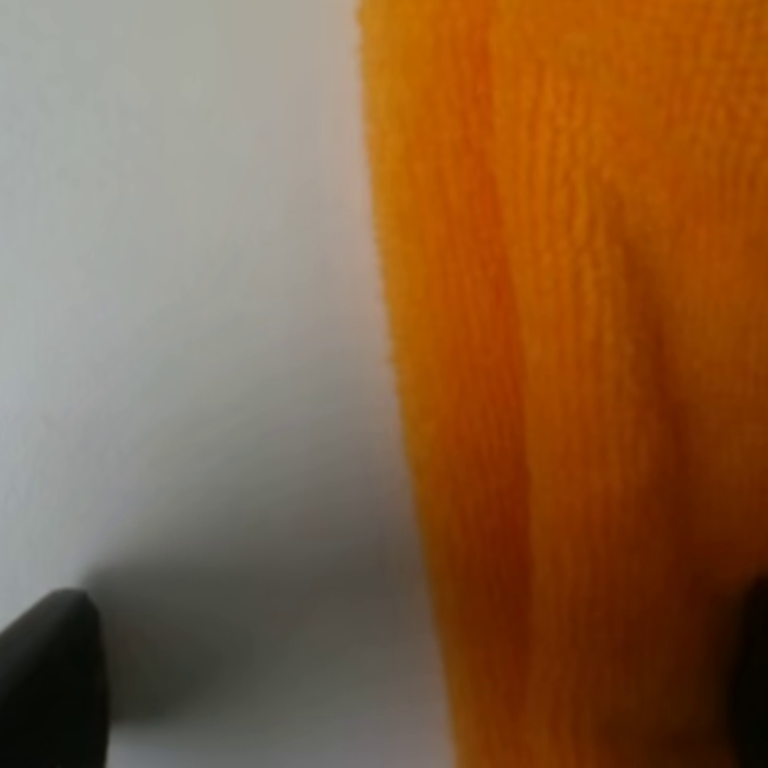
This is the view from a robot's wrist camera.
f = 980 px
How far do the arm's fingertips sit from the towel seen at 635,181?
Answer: 6.0 centimeters
